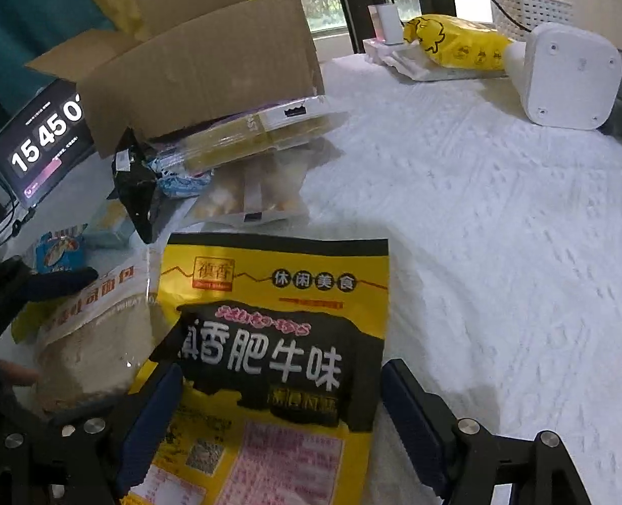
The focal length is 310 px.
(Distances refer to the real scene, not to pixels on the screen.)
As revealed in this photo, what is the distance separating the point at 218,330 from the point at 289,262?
4.5 centimetres

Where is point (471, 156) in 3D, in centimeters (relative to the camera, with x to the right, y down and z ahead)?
(11.4, -6.9, 19.3)

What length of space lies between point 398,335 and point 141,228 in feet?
0.623

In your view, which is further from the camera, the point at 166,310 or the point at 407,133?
the point at 407,133

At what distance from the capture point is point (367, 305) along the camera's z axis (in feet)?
0.425

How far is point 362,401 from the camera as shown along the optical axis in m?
0.105

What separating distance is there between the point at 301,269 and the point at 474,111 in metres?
0.223

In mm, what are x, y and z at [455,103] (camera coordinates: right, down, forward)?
(137, -140, 245)

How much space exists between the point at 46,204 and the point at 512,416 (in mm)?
579

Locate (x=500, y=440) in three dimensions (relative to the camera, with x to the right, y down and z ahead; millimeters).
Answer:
(56, 51, 64)

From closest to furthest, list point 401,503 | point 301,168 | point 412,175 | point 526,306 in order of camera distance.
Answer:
point 401,503 < point 526,306 < point 412,175 < point 301,168

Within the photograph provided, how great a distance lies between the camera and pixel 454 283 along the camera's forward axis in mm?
138

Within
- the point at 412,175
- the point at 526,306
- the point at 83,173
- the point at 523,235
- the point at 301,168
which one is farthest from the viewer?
the point at 83,173

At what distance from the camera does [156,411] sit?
0.257ft

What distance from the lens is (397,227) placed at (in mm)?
168

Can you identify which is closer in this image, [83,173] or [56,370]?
[56,370]

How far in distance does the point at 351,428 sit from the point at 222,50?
311 mm

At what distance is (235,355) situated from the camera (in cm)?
11.5

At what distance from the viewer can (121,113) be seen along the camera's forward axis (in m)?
0.273

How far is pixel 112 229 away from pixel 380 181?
20.9cm

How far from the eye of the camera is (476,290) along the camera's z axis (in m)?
0.132

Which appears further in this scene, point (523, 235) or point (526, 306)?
point (523, 235)

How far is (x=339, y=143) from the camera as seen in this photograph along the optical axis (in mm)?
236
